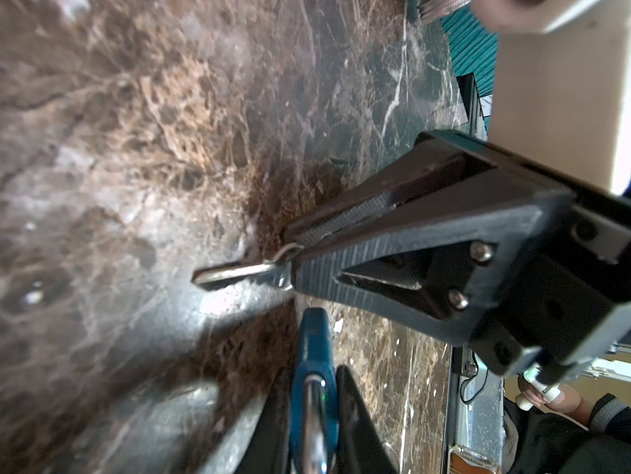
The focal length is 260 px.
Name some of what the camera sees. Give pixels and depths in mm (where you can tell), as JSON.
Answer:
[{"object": "key", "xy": [236, 273], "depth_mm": 92}, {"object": "blue padlock", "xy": [312, 348]}]

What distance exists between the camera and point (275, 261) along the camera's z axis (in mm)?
102

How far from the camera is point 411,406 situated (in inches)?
8.43

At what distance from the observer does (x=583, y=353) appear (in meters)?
0.09

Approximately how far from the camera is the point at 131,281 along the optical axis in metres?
0.07

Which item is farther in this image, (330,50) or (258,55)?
(330,50)

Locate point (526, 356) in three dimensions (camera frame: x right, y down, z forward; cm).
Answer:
(7.5, 4.0, 9.7)

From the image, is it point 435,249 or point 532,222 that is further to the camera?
point 435,249

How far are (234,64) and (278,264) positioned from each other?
0.07 metres

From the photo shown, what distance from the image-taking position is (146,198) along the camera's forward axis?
0.07 metres

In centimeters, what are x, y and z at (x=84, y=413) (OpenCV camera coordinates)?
(-5.4, 3.8, 6.2)

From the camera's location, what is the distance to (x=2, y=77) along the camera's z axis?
0.05 m

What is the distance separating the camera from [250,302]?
0.10m

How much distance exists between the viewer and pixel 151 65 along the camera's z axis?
0.07 metres

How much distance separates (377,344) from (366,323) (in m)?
0.02

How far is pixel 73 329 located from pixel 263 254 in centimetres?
5.6

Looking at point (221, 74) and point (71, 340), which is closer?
point (71, 340)

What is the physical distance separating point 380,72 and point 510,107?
0.10 meters
